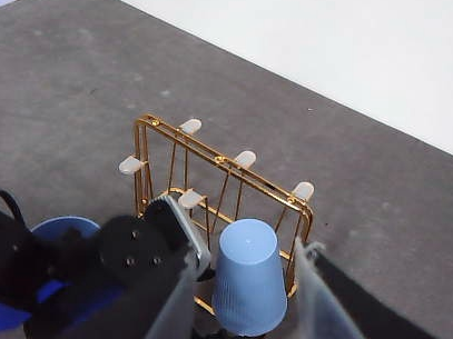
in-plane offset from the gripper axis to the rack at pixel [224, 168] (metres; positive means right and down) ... [-0.033, 0.135]
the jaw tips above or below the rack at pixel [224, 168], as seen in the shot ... below
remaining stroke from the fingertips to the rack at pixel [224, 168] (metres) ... 0.392
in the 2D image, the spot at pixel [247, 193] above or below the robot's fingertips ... above
